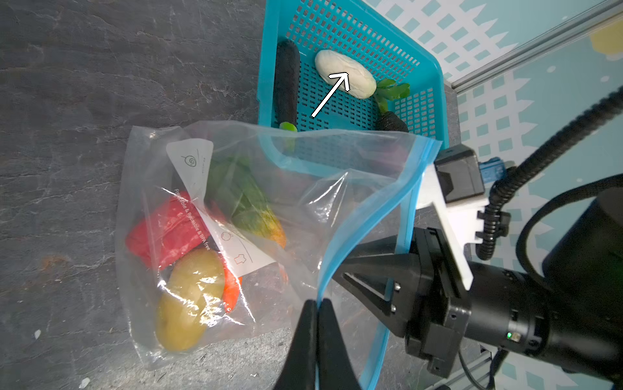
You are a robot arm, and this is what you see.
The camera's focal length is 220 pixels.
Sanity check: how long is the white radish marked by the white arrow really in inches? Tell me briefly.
I'd say 5 inches.
